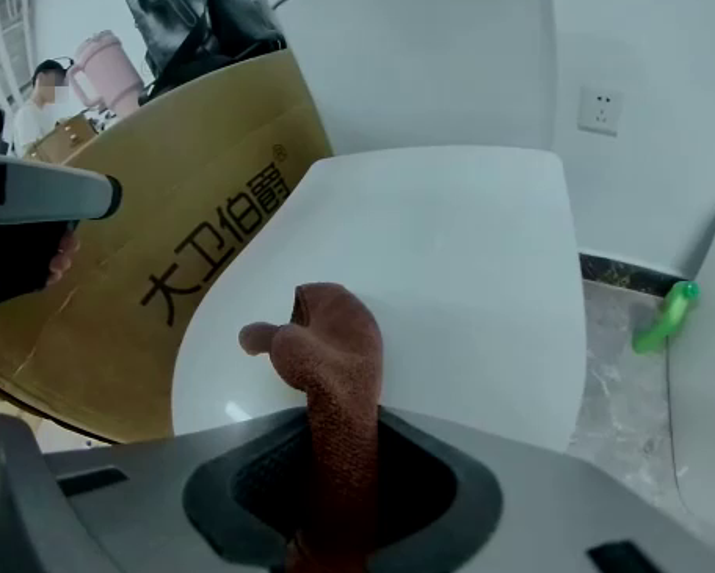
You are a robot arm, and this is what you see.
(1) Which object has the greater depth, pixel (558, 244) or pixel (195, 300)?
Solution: pixel (195, 300)
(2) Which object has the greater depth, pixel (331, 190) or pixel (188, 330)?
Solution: pixel (331, 190)
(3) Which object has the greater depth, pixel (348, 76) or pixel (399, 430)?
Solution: pixel (348, 76)
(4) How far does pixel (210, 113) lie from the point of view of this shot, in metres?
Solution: 0.286
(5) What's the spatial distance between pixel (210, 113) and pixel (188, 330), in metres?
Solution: 0.330
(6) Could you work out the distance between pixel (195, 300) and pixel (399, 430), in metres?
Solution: 0.382
